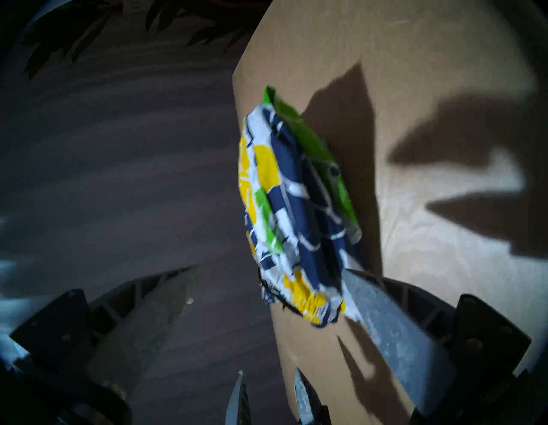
Depth reading at the point at (190, 388)? [inches] Number only. Answer: 41.9
whats closer to the camera the point at (467, 168) or the point at (256, 391) Answer: point at (467, 168)
Estimate the camera's range to the point at (424, 87). [inches] Number only. Answer: 4.8
Who is nearer to the camera, the point at (395, 353) or the point at (151, 149)? Answer: point at (395, 353)
